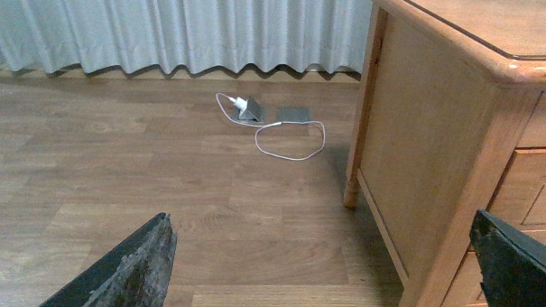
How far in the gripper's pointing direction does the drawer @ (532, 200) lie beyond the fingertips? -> Roughly 247 mm
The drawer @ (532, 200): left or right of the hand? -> Right
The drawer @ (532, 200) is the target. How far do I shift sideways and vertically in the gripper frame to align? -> Right: 275 mm, down: 177 mm
